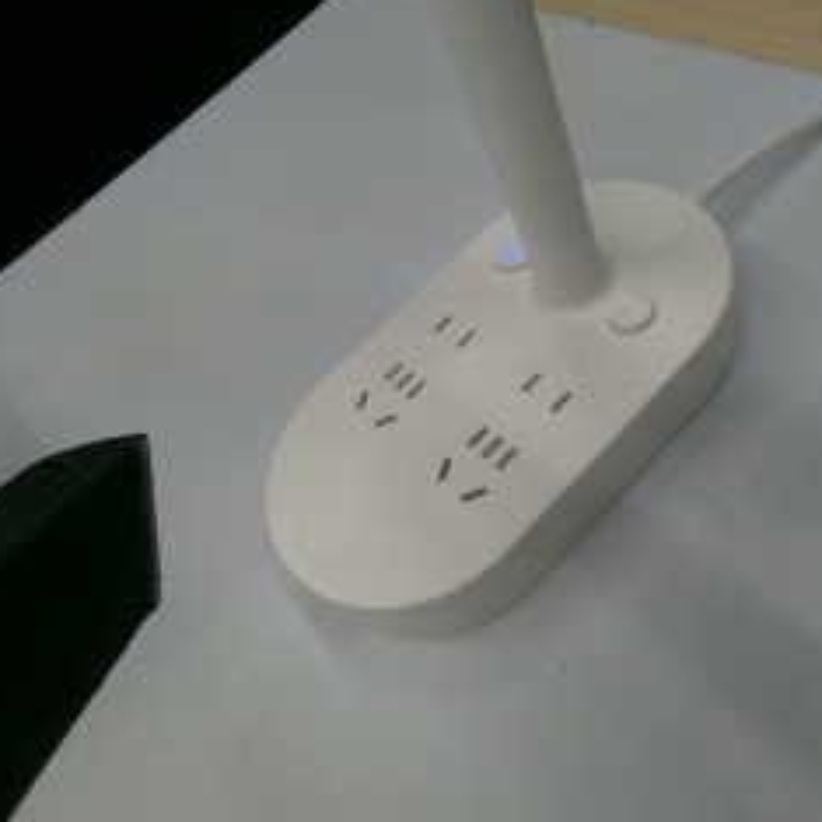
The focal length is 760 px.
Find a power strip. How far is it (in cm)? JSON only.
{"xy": [498, 411], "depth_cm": 23.6}
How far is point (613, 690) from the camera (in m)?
0.209
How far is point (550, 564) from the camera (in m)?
0.230
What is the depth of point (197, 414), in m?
0.330
